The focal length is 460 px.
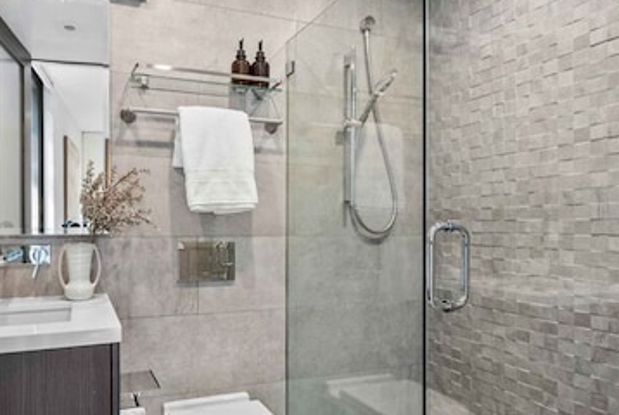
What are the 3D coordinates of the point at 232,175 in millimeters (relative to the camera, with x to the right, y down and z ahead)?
(-322, -127, 1839)

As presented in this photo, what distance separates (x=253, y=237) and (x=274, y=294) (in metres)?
0.28

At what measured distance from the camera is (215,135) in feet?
5.99

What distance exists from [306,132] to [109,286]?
1040 mm

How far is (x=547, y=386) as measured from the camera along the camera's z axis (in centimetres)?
162

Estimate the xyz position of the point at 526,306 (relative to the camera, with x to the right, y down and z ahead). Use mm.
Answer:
(696, 334, 1679)

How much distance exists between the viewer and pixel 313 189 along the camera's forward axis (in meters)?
1.97

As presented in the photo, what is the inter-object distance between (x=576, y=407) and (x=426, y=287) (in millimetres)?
583

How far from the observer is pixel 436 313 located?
1.61 m

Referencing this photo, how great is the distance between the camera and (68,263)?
1.57 m

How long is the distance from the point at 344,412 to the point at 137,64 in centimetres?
159

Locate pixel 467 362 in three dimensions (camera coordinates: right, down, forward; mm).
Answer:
(513, 526, 1667)

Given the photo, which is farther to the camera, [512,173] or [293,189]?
[293,189]

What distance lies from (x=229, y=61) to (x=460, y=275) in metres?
1.27

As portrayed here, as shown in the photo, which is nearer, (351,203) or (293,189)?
(351,203)

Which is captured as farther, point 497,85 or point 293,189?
point 293,189

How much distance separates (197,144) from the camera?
179cm

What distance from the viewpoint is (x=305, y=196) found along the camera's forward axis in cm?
203

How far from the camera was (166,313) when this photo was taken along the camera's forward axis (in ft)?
5.97

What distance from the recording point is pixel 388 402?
63.6 inches

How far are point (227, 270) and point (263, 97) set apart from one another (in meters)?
0.79
